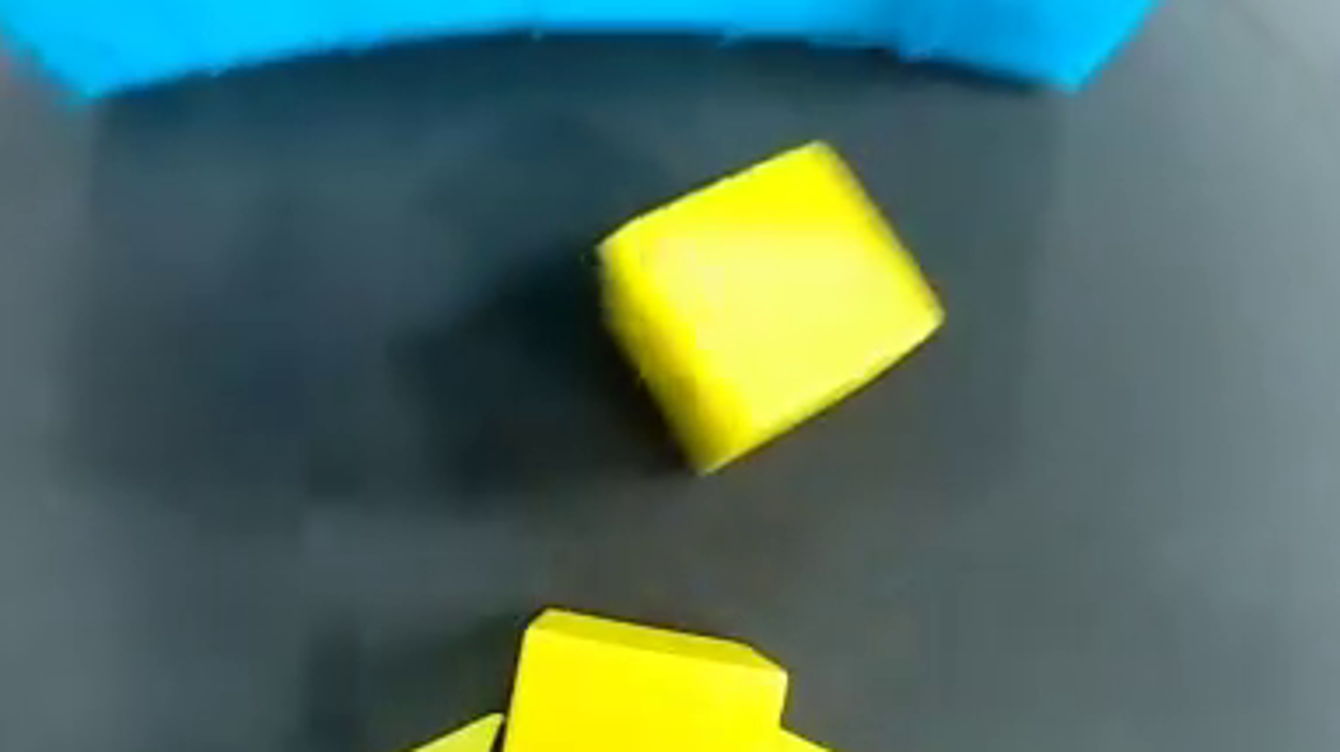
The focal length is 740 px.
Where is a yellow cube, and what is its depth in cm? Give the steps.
Position in the image: (767, 292)
Edge pixels: (699, 192), (829, 404)
Apparent size = √((829 − 699)² + (404 − 192)²) = 249 px
True size ≈ 3.0 cm
Distance from the camera = focal length × true size / apparent size = 740 × 3.0 / 249 = 8.9 cm
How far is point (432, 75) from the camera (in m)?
0.124
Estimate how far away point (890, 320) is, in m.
0.085
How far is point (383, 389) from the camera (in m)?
0.115
